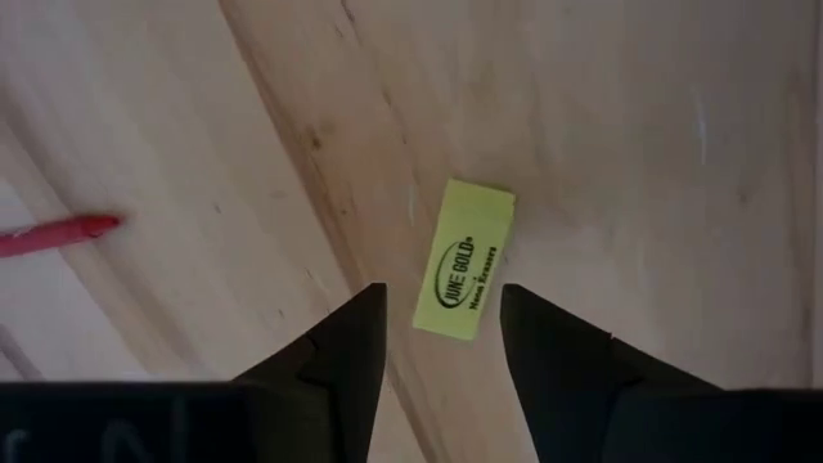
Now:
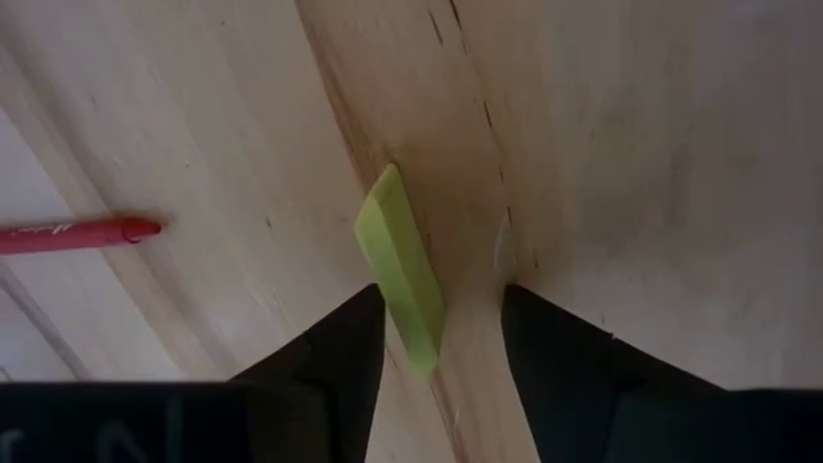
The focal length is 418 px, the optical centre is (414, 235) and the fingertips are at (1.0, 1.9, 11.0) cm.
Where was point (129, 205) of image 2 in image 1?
[88, 203]
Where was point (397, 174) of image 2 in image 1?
[321, 150]
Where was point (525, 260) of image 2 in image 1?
[434, 216]
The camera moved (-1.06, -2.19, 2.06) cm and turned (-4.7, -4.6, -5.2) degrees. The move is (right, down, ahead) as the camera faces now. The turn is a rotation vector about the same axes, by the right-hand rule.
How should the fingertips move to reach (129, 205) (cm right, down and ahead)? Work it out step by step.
Match in image 1: (88, 203)
Lens distortion: small
Without the rotation = (88, 203) rotated by (4.7, 4.6, 5.2) degrees = (141, 144)
Parallax in y = 144 − 205 = -61 px
Pixels from centre = 144 − 235 = -91 px
Depth = (focal length × move down − pixels from centre × move ahead) ÷ parallax = (418 × (-2.19) − (-91) × 2.06) ÷ (-61) = (-915.42 − (-187.46)) ÷ (-61) = -727.96 ÷ (-61) = 11.9 cm
Right of the camera = (x − centre x) × depth ÷ focal length = (129 − 414) × 11.9 ÷ 418 = -8.1 cm
Down from the camera = (y − centre y) × depth ÷ focal length = (205 − 235) × 11.9 ÷ 418 = -0.9 cm
Offset = (right, down, depth) − fingertips = (-8.1, -0.9, 11.9) − (1.0, 1.9, 11.0) = (-9.1, -2.8, 0.9) cm
Between the fingers? no
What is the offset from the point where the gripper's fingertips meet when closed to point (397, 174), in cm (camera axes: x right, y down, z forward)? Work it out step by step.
Match in image 1: (321, 150)
Lens distortion: small
Without the rotation = (321, 150) rotated by (4.7, 4.6, 5.2) degrees = (364, 108)
Parallax in y = 108 − 174 = -66 px
Pixels from centre = 108 − 235 = -127 px
Depth = (focal length × move down − pixels from centre × move ahead) ÷ parallax = (418 × (-2.19) − (-127) × 2.06) ÷ (-66) = (-915.42 − (-261.62)) ÷ (-66) = -653.8 ÷ (-66) = 9.9 cm
Right of the camera = (x − centre x) × depth ÷ focal length = (397 − 414) × 9.9 ÷ 418 = -0.4 cm
Down from the camera = (y − centre y) × depth ÷ focal length = (174 − 235) × 9.9 ÷ 418 = -1.4 cm
Offset = (right, down, depth) − fingertips = (-0.4, -1.4, 9.9) − (1.0, 1.9, 11.0) = (-1.4, -3.3, -1.1) cm
Between the fingers? no
